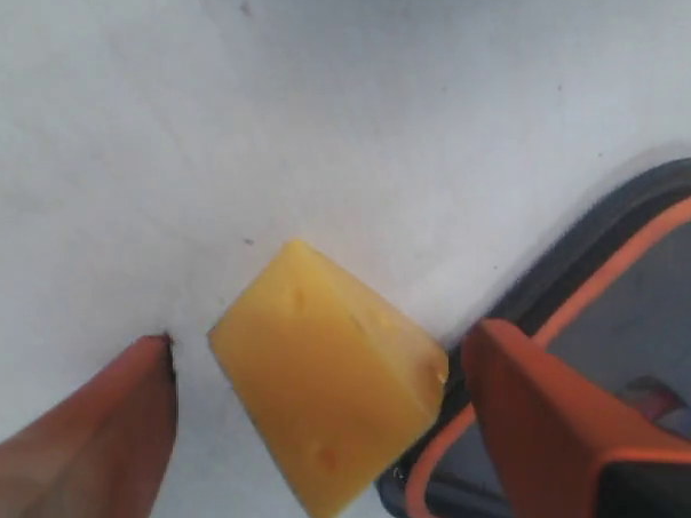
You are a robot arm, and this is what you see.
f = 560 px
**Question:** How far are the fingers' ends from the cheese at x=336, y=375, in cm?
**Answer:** 1.3 centimeters

